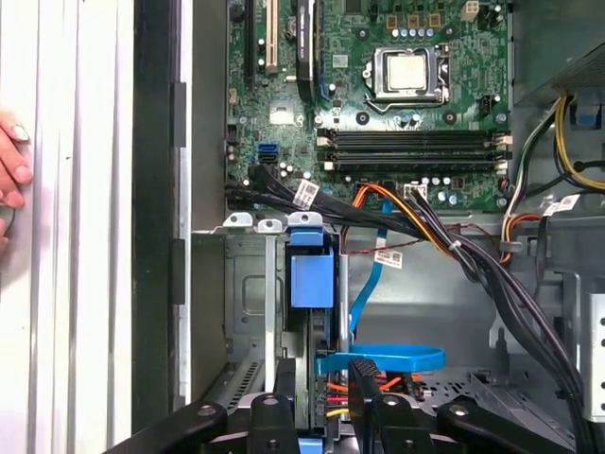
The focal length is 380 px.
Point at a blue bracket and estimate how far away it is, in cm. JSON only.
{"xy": [393, 358], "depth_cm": 18.4}
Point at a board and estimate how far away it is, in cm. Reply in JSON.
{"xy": [267, 113], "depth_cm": 33.7}
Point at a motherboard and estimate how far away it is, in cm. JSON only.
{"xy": [352, 94], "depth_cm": 33.3}
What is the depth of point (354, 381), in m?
0.137
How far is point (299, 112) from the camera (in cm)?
33.5
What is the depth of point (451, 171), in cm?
32.1
